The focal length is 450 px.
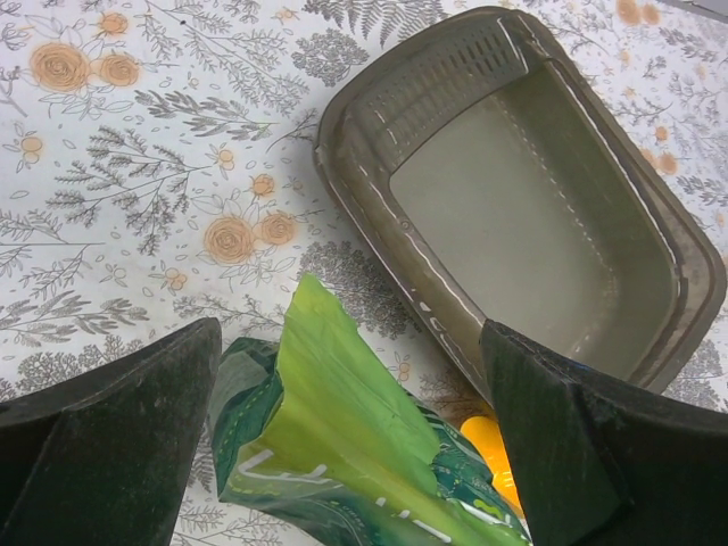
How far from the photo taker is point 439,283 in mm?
321

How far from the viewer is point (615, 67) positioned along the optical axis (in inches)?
21.31

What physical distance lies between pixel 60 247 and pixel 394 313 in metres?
0.27

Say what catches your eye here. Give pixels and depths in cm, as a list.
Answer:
- flowered tablecloth (137, 171): 34.8 cm
- green bag (341, 444): 17.3 cm
- litter box (375, 125): 32.9 cm

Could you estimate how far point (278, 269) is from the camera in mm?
375

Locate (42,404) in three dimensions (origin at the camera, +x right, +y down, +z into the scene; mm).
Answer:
(-56, 23, 79)

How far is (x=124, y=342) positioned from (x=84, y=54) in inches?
8.98

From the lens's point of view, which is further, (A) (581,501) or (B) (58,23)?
(B) (58,23)

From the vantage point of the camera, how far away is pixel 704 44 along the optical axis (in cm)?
60.4

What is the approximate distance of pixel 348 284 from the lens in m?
0.39

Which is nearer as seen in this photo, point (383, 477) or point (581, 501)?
point (581, 501)

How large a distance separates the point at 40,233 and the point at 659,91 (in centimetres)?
69.2

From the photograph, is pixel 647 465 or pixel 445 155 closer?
pixel 647 465

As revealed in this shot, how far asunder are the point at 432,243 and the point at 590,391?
0.34 m

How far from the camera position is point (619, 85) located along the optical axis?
0.54 meters

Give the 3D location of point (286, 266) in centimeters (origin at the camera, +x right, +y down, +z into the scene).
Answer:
(-5.8, -0.9, 37.7)

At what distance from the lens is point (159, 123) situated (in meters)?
0.36

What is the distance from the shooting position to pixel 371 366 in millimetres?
245
